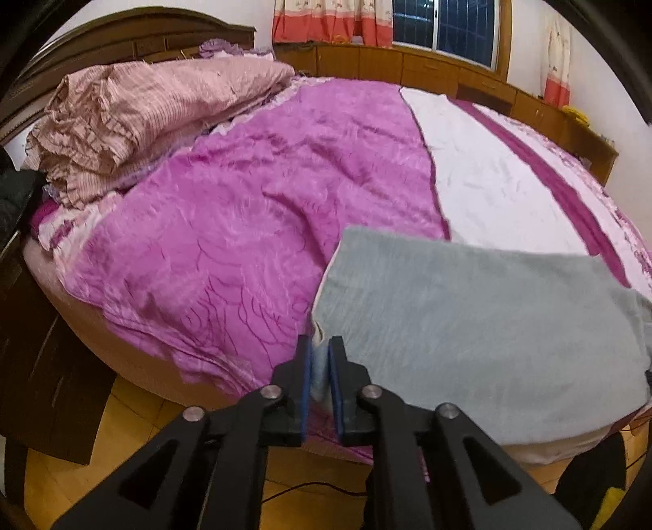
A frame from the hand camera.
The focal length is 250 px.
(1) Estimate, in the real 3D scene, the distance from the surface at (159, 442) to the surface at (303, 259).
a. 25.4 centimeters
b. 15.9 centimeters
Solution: b. 15.9 centimeters
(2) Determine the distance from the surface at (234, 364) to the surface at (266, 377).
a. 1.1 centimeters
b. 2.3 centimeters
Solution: b. 2.3 centimeters
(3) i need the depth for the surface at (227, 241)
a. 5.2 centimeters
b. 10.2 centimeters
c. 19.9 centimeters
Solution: c. 19.9 centimeters
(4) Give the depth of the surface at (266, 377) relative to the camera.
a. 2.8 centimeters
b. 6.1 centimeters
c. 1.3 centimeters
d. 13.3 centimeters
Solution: d. 13.3 centimeters
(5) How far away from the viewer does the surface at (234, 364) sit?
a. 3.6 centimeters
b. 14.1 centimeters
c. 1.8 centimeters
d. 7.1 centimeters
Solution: b. 14.1 centimeters
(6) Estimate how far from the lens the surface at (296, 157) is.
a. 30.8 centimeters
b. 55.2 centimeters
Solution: a. 30.8 centimeters
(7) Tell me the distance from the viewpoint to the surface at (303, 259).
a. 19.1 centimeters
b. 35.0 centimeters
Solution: a. 19.1 centimeters
